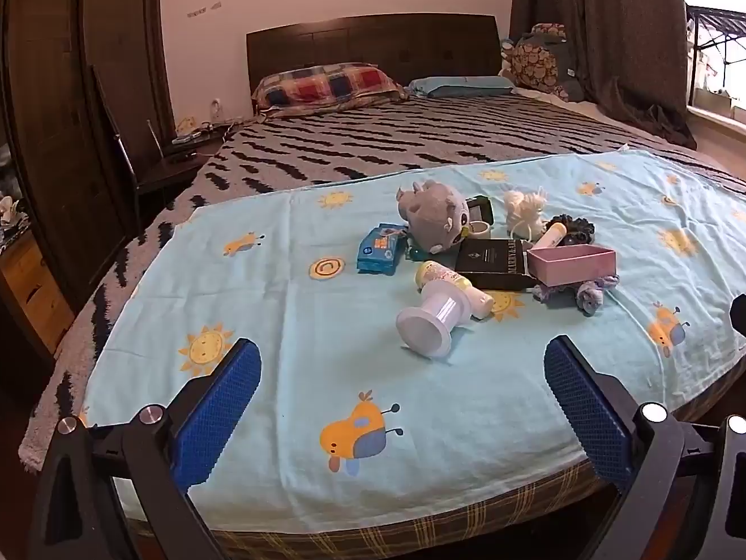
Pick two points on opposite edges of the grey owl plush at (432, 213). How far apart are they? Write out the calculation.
Actual span ≈ 7.2 cm
Opposite edges: (408, 226), (464, 198)
Span in the image = √((464 - 408)² + (226 - 198)²) = 63 px
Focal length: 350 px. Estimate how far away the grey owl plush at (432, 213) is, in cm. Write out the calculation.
Depth = focal length × actual span / span in the image = 350 × 7.2 / 63 = 40.0 cm
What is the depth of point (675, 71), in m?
0.918
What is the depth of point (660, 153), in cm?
78.5
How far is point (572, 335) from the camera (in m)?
0.275
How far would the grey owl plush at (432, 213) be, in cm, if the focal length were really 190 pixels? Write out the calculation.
Depth = focal length × actual span / span in the image = 190 × 7.2 / 63 = 21.7 cm
